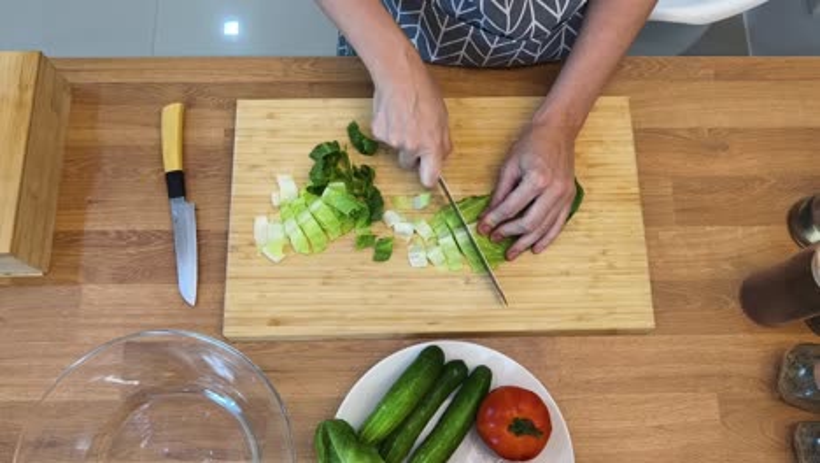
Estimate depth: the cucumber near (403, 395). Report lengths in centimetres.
149.7
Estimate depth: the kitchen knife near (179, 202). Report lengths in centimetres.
164.1
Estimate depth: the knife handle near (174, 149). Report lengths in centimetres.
166.1
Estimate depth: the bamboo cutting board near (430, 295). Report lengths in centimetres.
160.3
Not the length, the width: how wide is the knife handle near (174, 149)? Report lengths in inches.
1.0
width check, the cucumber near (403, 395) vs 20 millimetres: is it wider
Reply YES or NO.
YES
